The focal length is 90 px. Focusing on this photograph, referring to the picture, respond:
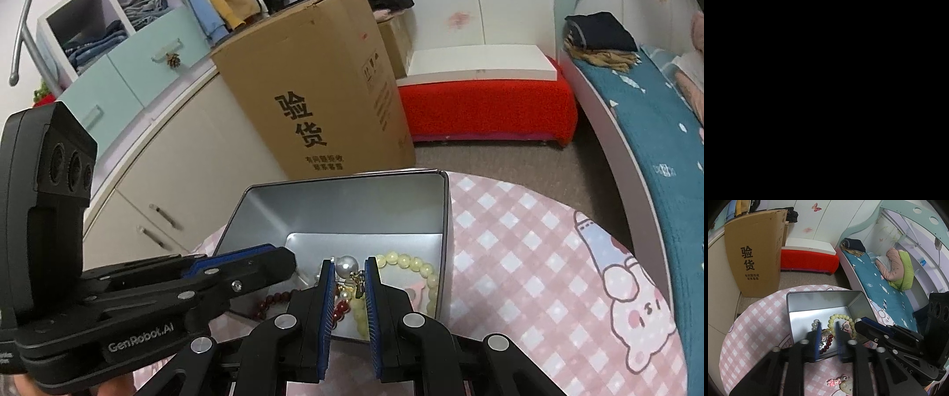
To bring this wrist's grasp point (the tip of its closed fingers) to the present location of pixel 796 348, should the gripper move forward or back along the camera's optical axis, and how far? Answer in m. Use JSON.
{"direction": "back", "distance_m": 0.068}

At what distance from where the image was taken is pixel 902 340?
10.3cm

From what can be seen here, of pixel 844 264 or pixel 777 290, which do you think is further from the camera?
pixel 844 264

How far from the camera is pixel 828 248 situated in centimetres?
108.4

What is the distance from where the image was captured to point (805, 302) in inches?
6.01

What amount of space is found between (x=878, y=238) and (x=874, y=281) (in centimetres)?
98.2

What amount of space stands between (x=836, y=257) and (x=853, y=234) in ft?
1.726

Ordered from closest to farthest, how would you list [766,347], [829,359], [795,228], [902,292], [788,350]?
[788,350]
[766,347]
[829,359]
[795,228]
[902,292]

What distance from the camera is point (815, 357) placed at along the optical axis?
2.40 inches

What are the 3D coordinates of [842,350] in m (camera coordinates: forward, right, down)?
(0.070, 0.011, 0.041)

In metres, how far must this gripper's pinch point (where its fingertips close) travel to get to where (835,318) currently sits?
0.066

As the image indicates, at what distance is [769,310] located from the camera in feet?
0.519

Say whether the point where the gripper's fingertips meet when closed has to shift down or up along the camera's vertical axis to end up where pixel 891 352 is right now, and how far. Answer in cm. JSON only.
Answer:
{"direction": "down", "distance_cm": 1.7}

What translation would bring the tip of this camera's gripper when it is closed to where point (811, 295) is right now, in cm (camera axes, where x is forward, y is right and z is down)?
(1.0, -2.6, -4.3)

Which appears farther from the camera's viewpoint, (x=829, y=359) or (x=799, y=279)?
(x=799, y=279)

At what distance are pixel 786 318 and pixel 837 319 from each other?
10.7 cm

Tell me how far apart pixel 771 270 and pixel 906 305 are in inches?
69.37

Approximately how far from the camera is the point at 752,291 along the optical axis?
70.8 cm

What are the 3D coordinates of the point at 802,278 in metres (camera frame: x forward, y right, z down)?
(1.175, -0.356, -0.303)

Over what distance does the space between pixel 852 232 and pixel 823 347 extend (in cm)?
149.1

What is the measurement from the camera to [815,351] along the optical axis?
2.64 inches

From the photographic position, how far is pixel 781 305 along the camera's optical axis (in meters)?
0.174

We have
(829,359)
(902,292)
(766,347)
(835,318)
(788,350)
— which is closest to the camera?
(788,350)

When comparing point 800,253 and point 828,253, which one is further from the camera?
point 828,253

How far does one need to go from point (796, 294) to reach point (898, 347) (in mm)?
146

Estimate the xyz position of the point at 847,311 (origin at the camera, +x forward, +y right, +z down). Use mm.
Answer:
(221, 44, 26)

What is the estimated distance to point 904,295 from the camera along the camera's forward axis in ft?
4.074
